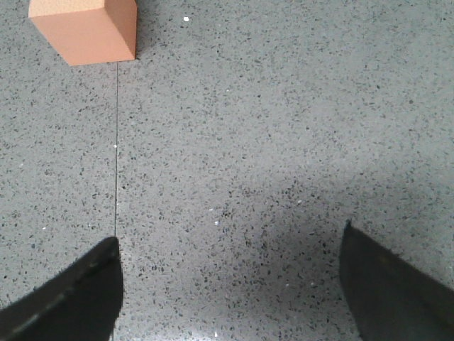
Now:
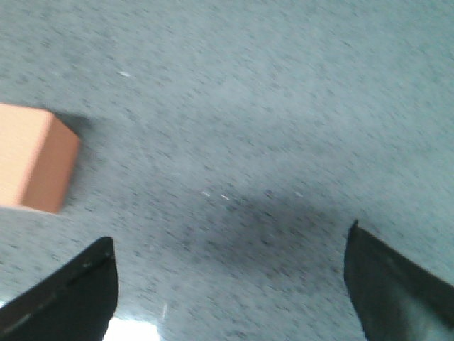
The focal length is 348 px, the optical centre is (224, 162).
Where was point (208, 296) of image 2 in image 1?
[57, 89]
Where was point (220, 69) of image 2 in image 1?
out of view
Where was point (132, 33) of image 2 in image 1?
out of view
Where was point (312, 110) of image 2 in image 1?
out of view
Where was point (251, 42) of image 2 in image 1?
out of view
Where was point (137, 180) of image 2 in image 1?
out of view
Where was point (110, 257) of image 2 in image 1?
on the gripper
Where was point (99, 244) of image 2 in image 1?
on the gripper
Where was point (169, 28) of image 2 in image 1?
out of view
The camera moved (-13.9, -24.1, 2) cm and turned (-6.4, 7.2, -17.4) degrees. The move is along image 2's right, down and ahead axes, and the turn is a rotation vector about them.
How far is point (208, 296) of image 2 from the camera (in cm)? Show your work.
Same point in image 1: (57, 89)
Lens distortion: small
Corrected for the turn = (57, 89) rotated by (6.4, -7.2, 17.4) degrees = (32, -19)
Parallax in y = -19 - 296 = -315 px
Pixels from centre = -19 - 162 = -181 px
Depth = (focal length × move down - pixels from centre × move ahead) / parallax = (348 × (-24.1) - (-181) × 2) / (-315) = (-8386.8 - (-362)) / (-315) = -8024.8 / (-315) = 25.5 cm
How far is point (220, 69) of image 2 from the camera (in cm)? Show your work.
Same point in image 1: out of view, so can't triangulate
Depth ≈ 30.0 cm
